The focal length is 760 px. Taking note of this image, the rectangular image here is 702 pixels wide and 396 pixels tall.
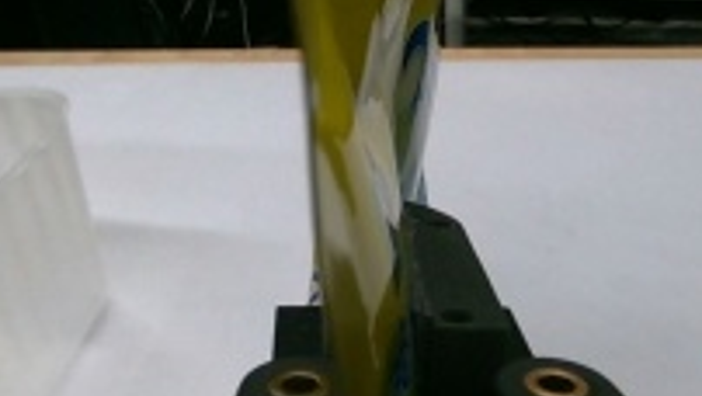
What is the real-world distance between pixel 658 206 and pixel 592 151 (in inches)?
2.02

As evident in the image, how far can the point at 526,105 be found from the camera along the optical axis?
42.0 centimetres

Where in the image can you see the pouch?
[366,81]

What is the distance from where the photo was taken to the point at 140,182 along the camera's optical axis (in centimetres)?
39.1

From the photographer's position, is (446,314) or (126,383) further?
(126,383)

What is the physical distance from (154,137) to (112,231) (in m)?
0.090

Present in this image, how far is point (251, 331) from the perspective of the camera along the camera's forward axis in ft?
0.957

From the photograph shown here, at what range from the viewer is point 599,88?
0.427m

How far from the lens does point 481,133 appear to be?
0.399 meters

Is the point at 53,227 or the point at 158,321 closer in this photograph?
the point at 53,227

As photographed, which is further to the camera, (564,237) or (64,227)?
(564,237)

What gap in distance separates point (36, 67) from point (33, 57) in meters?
0.024

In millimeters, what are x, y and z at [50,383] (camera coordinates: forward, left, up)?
(268, 110, -68)

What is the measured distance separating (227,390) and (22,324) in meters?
0.074

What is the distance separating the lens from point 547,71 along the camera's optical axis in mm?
452

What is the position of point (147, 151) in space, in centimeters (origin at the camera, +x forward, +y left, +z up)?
(41.6, 11.3, 2.6)

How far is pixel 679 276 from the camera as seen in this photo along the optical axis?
29.7 cm

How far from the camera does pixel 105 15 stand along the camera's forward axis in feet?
5.327
